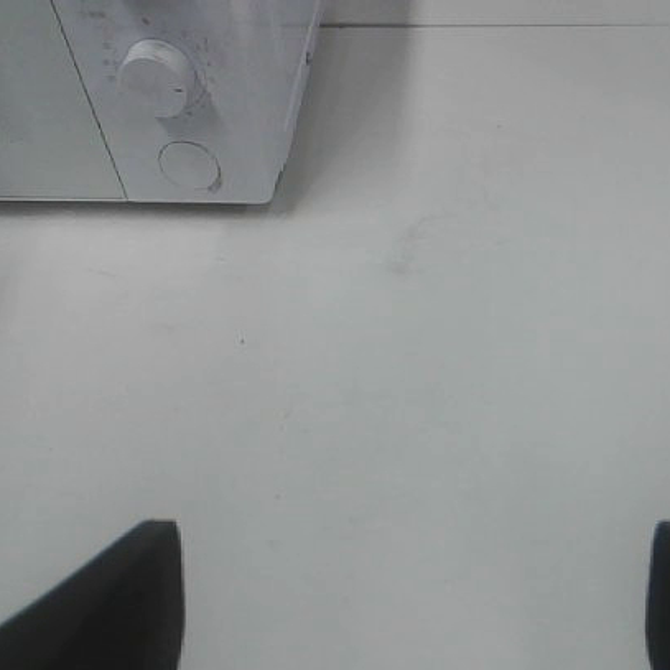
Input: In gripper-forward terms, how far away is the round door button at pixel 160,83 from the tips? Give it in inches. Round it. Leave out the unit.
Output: 14
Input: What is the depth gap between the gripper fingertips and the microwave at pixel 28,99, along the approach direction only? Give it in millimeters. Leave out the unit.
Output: 394
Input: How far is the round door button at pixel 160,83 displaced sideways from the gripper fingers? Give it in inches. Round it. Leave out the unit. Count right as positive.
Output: -5
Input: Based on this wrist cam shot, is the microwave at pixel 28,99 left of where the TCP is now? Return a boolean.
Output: True
